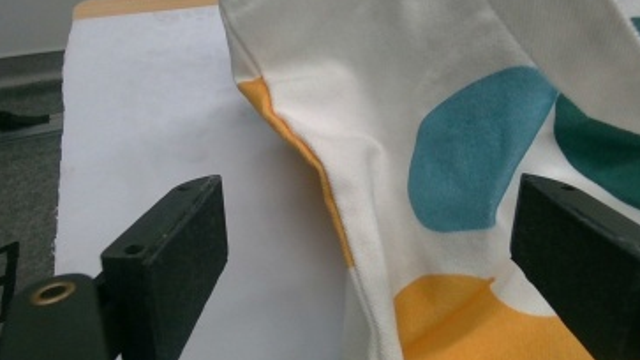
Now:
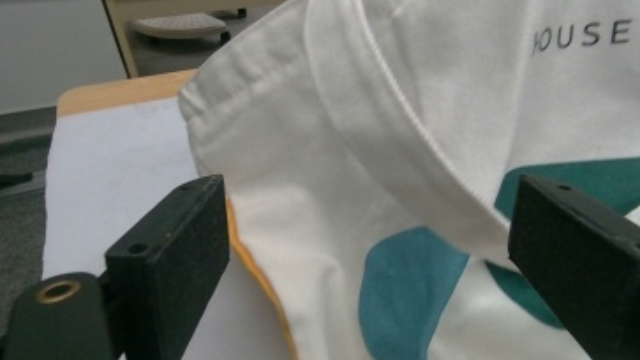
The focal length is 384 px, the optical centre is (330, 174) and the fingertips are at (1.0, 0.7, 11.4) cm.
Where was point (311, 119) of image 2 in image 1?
out of view
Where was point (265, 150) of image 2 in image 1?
[305, 16]
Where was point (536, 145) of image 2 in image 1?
out of view
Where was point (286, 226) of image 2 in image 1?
[326, 105]
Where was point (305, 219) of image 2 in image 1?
[346, 98]
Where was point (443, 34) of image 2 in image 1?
out of view
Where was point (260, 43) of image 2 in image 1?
out of view
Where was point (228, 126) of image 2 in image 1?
out of view
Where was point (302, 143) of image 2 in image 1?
[347, 8]
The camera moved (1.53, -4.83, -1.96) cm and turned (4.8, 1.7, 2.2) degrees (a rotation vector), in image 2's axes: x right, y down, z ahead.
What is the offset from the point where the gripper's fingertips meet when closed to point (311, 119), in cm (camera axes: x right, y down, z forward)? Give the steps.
Same point in image 1: out of view, so can't triangulate
Depth by eye ≈ 20.0 cm
Right of the camera = (x - centre x) · depth / focal length = (311 - 330) · 20.0 / 384 = -1.0 cm
Down from the camera = (y - centre y) · depth / focal length = (119 - 174) · 20.0 / 384 = -2.9 cm
Offset = (right, down, depth) - fingertips = (-1.0, -2.9, 20.0) - (1.0, 0.7, 11.4) = (-2.0, -3.6, 8.6) cm
Would closing now pinch that exact spot? no
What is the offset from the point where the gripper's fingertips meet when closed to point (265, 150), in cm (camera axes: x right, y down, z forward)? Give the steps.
Same point in image 1: (305, 16)
Lens distortion: small
Without the rotation = (305, 16) rotated by (-4.8, -1.7, -2.2) degrees = (289, 53)
Disparity in y = 53 - 150 = -97 px
Pixels from centre = 53 - 174 = -121 px
Depth = (focal length · move down - pixels from centre · move ahead) / disparity = (384 · (-4.83) - (-121) · (-1.96)) / (-97) = (-1854.72 - 237.16) / (-97) = -2091.88 / (-97) = 21.6 cm
Right of the camera = (x - centre x) · depth / focal length = (265 - 330) · 21.6 / 384 = -3.7 cm
Down from the camera = (y - centre y) · depth / focal length = (150 - 174) · 21.6 / 384 = -1.4 cm
Offset = (right, down, depth) - fingertips = (-3.7, -1.4, 21.6) - (1.0, 0.7, 11.4) = (-4.7, -2.1, 10.2) cm
Would closing now pinch that exact spot? no
